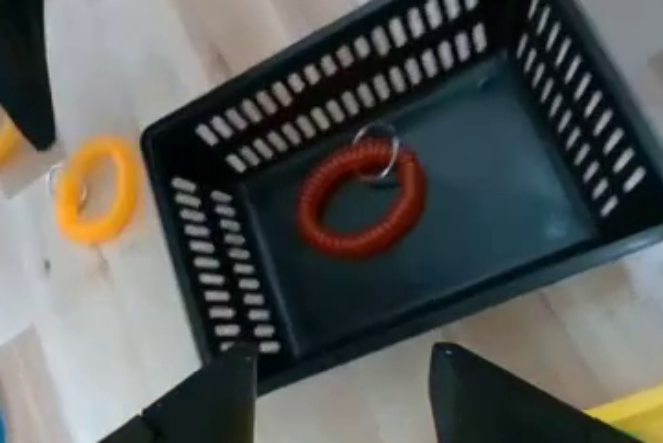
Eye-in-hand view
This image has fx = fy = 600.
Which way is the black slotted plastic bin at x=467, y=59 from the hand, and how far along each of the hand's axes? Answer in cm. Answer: Right by 6 centimeters, up by 5 centimeters, forward by 15 centimeters.
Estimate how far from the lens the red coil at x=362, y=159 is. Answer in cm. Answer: About 25 centimeters.
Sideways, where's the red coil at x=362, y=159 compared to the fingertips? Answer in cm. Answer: Right by 2 centimeters.
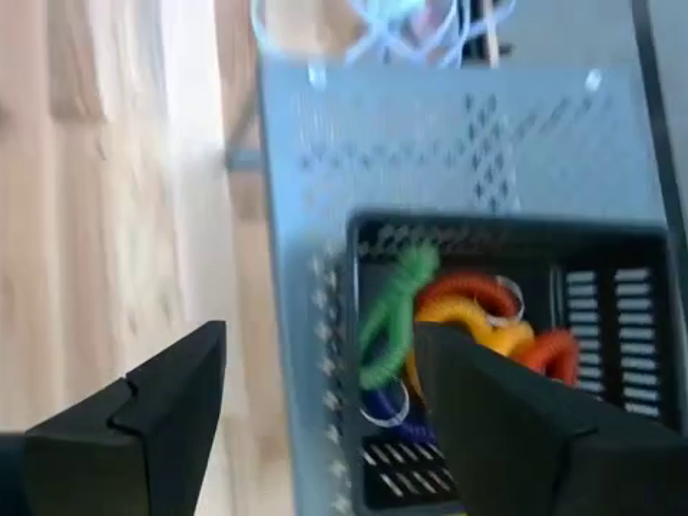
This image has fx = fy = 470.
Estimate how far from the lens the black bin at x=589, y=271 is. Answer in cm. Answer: About 25 centimeters.
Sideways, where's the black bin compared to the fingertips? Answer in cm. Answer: Right by 16 centimeters.
